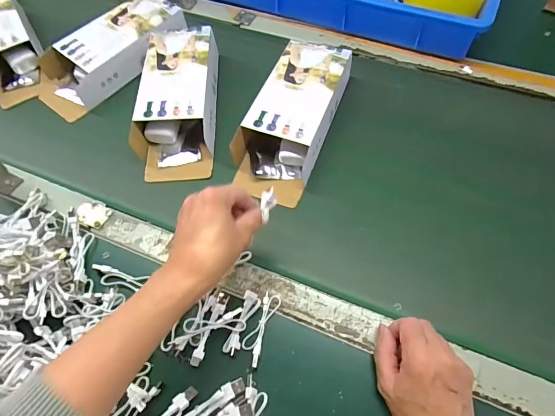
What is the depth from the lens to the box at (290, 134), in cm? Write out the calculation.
Edges: (319, 44), (256, 197)
True size across the line of sight ≈ 23.4 cm
Size in pixels = sqrt((319 - 256)^2 + (197 - 44)^2) = 165 px
Focal length ≈ 380 px
Distance from the camera = focal length * true size / size in pixels = 380 * 23.4 / 165 = 53.9 cm
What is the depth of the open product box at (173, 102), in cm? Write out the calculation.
Edges: (176, 30), (169, 181)
True size across the line of sight ≈ 22.2 cm
Size in pixels = sqrt((176 - 169)^2 + (181 - 30)^2) = 151 px
Distance from the camera = focal length * true size / size in pixels = 380 * 22.2 / 151 = 55.9 cm
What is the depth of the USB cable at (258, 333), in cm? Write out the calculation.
Edges: (278, 295), (251, 367)
True size across the line of sight ≈ 8.2 cm
Size in pixels = sqrt((278 - 251)^2 + (367 - 295)^2) = 77 px
Distance from the camera = focal length * true size / size in pixels = 380 * 8.2 / 77 = 40.5 cm
